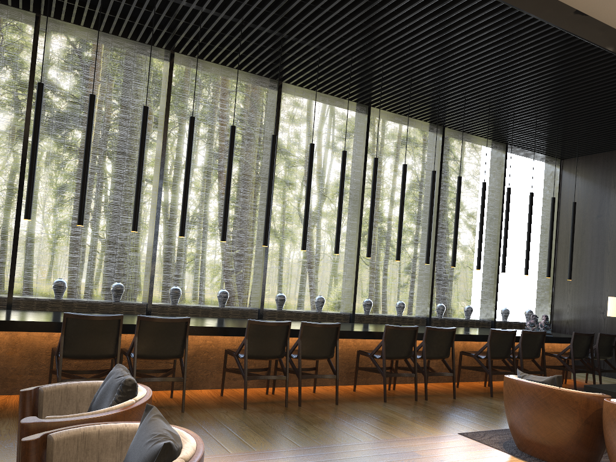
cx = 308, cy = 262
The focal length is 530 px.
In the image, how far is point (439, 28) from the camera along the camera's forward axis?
5.49 m

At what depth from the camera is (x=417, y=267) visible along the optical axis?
8609 millimetres

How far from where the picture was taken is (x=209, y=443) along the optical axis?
3.85 meters

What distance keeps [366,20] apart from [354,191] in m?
2.94

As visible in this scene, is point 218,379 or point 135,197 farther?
point 218,379

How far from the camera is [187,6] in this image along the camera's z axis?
558 centimetres

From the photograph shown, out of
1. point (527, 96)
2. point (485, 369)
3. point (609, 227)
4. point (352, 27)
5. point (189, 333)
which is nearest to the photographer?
point (189, 333)

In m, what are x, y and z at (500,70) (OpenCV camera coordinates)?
(2.34, -2.34, 6.48)

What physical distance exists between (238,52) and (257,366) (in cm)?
380

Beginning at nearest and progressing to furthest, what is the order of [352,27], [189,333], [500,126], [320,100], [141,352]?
[141,352] → [189,333] → [352,27] → [320,100] → [500,126]

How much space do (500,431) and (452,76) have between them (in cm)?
434

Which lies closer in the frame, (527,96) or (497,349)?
(497,349)

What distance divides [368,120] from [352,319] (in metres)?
3.02

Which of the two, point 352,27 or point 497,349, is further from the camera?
point 497,349

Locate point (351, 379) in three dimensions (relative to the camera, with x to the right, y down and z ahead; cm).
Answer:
(53, 143, 651)

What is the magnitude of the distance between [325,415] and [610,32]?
4986 mm

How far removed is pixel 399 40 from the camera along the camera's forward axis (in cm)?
590

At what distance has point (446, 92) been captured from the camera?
23.9 feet

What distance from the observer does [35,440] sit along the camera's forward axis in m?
2.02

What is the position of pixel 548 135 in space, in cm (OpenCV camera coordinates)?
(398, -210, 882)

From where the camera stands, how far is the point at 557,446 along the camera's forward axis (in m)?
3.94

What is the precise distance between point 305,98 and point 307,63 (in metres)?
0.92

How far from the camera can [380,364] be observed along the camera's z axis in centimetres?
672
